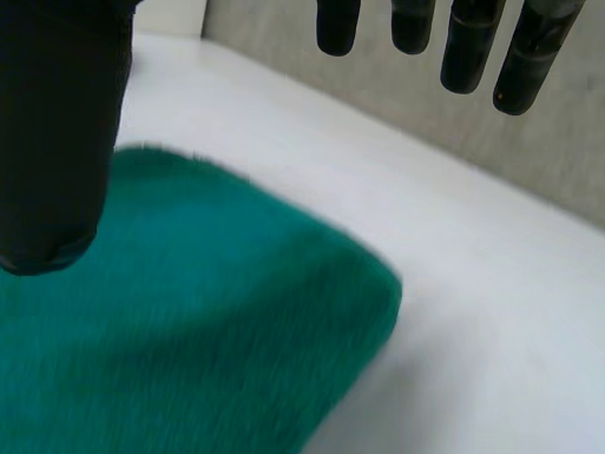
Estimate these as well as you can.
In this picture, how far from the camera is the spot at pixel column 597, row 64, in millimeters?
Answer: The camera is separated from the spot at pixel column 597, row 64 by 518 mm.
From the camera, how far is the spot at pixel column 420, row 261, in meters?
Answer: Relative to the camera, the spot at pixel column 420, row 261 sits at a depth of 0.350 m.
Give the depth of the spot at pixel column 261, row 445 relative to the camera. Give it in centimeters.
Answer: The camera sees the spot at pixel column 261, row 445 at a depth of 18.1 cm.
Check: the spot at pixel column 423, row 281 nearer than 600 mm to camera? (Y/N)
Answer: Y
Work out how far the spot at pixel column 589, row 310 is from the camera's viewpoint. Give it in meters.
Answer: The z-distance from the camera to the spot at pixel column 589, row 310 is 0.355 m.
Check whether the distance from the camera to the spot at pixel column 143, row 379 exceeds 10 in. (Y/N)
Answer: N
